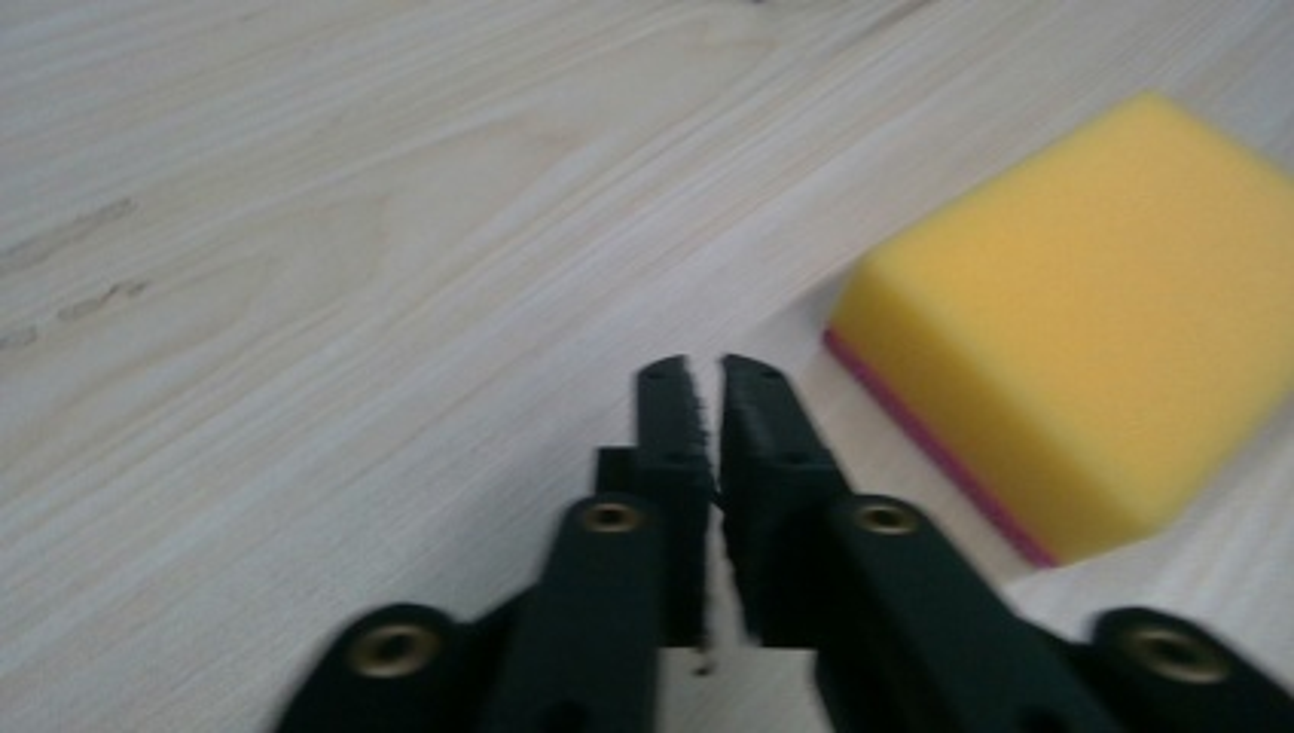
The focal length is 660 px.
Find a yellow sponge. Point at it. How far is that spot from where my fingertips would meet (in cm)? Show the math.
Where the fingertips would meet: at (707, 404), depth ≈ 11.2 cm
Yellow sponge: at (1063, 328), depth ≈ 12.9 cm
Forward = object depth − fingertip depth = 12.9 − 11.2 = 1.7 cm
Right of the fingertips ≈ 7.2 cm
Down from the fingertips ≈ -1.4 cm
Total distance = √(forward² + right² + down²) = √(1.7² + 7.2² + (-1.4)²) = 7.5 cm
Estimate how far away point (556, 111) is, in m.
0.19
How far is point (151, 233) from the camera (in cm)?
16.1
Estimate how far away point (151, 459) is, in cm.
13.3
